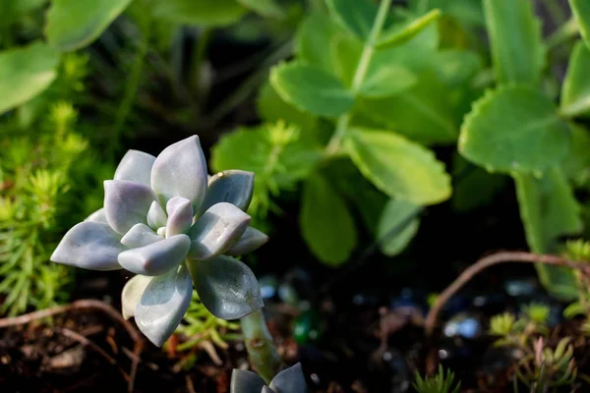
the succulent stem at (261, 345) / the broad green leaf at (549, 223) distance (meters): 0.181
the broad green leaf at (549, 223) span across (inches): 1.0
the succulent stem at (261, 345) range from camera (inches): 12.2
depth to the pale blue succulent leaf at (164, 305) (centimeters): 27.8
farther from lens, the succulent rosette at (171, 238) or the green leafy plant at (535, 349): green leafy plant
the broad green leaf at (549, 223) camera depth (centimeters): 42.7
